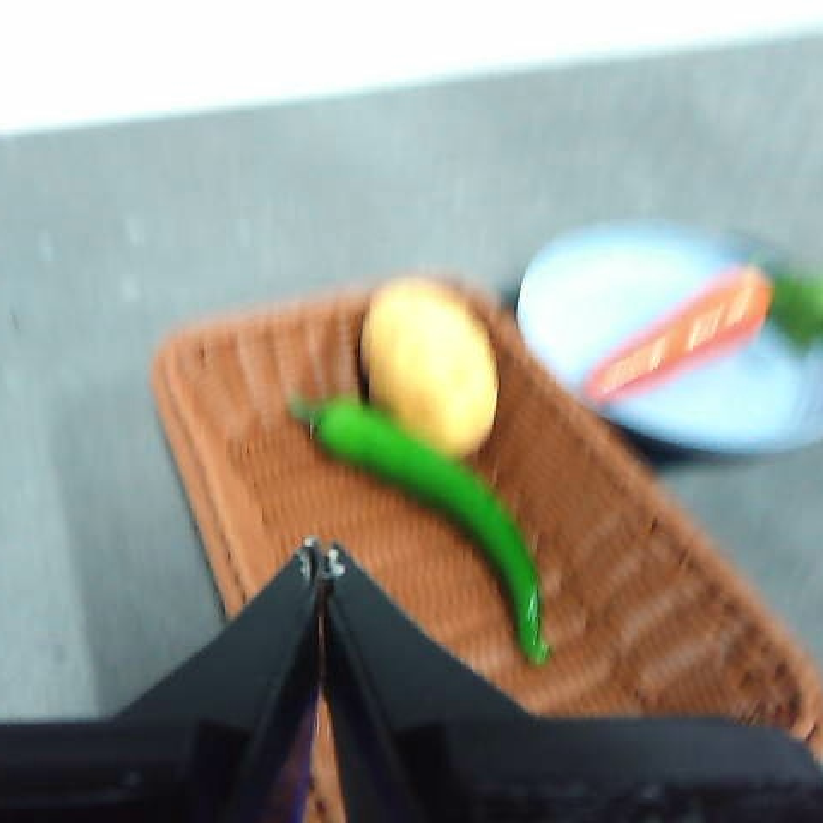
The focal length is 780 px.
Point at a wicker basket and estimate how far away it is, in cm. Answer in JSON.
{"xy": [657, 630], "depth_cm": 33.2}
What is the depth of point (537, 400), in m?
0.391
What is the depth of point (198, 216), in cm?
60.7
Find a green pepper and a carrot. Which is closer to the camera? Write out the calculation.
Green pepper: at (352, 429), depth ~ 39.0 cm
Carrot: at (726, 316), depth ~ 49.6 cm
Compare the depths: 39.0 < 49.6
Closer to the camera: green pepper
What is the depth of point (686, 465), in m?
0.438
